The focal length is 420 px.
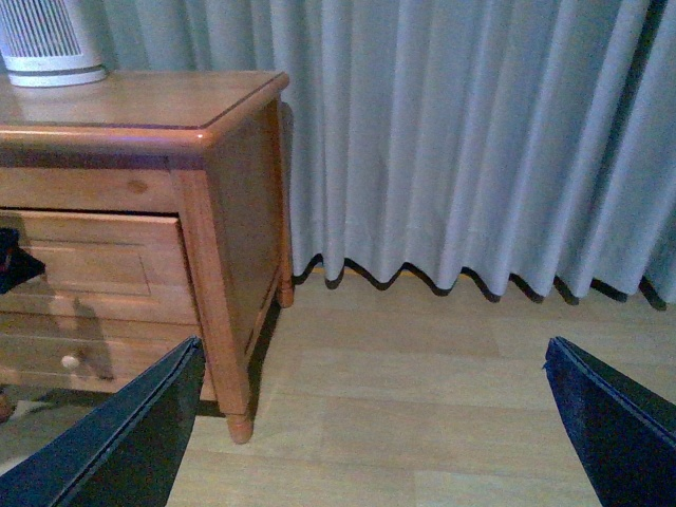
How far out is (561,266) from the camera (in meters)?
1.01

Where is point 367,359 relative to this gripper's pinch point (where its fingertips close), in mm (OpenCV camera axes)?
(50, 181, 745)

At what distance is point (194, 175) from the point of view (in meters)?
0.43

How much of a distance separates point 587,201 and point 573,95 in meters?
0.23

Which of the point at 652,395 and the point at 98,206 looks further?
the point at 98,206

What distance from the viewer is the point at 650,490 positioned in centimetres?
7.3

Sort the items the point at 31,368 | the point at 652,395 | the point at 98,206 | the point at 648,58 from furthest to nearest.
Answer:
1. the point at 648,58
2. the point at 31,368
3. the point at 98,206
4. the point at 652,395

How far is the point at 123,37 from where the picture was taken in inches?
31.69

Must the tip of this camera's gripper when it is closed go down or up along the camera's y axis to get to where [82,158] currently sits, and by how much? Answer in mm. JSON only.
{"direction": "up", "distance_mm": 125}

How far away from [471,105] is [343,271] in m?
0.52

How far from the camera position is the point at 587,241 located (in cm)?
91.6

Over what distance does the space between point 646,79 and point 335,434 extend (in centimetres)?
82.0

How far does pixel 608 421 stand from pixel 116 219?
1.617 ft

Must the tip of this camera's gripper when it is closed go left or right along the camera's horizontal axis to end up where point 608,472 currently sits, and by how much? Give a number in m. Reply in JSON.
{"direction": "right", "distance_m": 0.045}

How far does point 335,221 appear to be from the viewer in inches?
37.46

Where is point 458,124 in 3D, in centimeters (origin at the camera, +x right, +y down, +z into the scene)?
(24.0, -26.7, 83.3)

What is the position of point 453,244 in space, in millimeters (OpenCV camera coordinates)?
(260, -32, 950)

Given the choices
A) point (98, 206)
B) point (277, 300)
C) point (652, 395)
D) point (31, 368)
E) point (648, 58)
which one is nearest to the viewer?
point (652, 395)

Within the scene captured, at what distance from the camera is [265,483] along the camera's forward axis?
0.62m

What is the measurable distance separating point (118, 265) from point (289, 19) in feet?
1.73

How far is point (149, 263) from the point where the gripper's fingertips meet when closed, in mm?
455

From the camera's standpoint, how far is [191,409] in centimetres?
9.4

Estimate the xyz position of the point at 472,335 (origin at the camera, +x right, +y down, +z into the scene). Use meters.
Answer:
(0.288, 0.165, 0.902)

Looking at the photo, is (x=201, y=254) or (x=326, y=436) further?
(x=326, y=436)

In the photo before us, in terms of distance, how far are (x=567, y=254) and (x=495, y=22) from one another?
0.55m

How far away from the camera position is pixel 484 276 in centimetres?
101.7

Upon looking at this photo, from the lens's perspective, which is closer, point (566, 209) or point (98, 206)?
point (98, 206)
